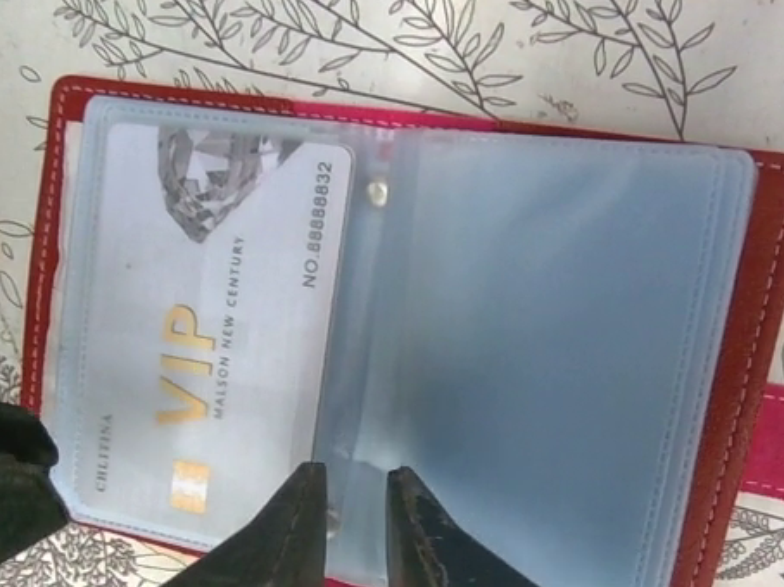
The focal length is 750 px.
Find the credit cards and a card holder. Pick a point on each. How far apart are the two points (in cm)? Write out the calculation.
Credit cards: at (199, 306), depth ≈ 15.7 cm
Card holder: at (518, 315), depth ≈ 14.3 cm
Offset in the image plane ≈ 6.4 cm
Depth offset = 15.7 − 14.3 = 1.4 cm
Total distance = √(offset in the image plane² + depth offset²) = √(6.4² + 1.4²) = 6.6 cm
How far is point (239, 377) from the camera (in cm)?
15.7
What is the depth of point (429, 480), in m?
0.153
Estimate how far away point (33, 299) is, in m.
0.177
